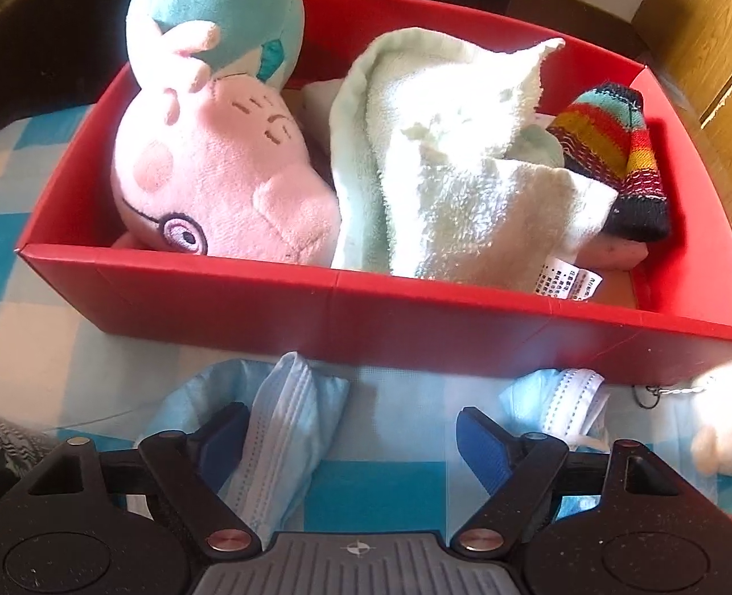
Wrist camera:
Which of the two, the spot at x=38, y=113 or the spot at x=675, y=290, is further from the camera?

spot at x=38, y=113

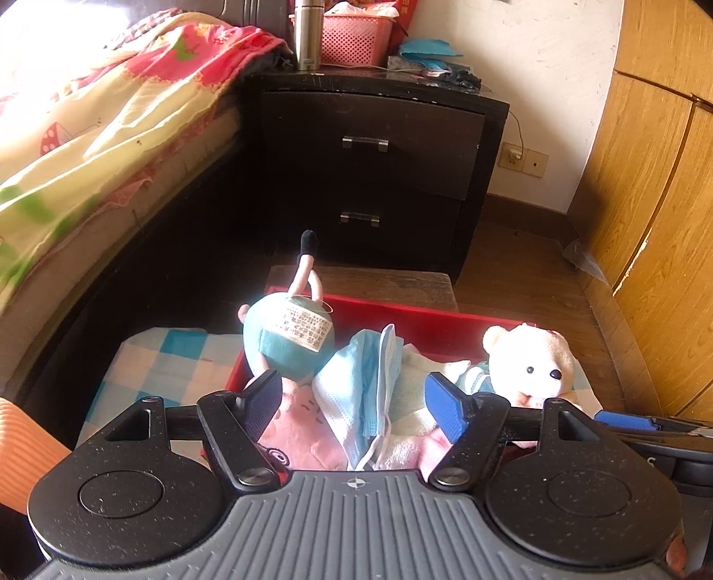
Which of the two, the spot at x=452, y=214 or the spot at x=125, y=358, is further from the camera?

spot at x=452, y=214

